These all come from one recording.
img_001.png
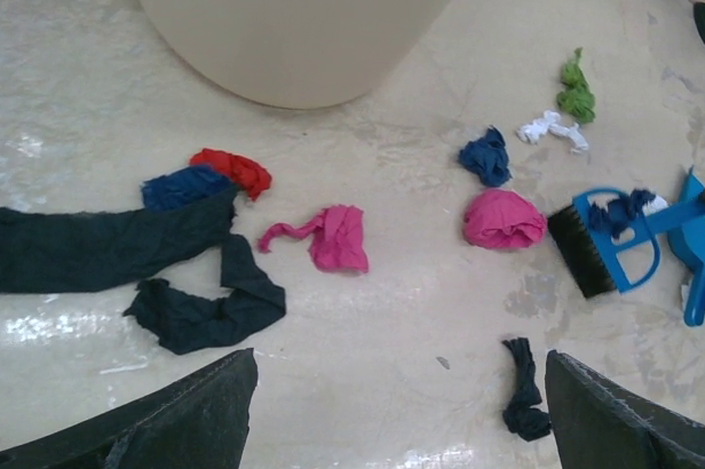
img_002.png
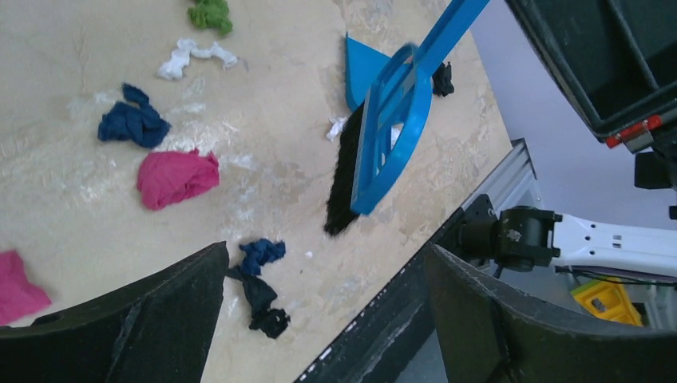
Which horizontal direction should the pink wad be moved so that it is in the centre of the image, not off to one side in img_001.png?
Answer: left
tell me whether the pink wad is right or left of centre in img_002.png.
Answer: left
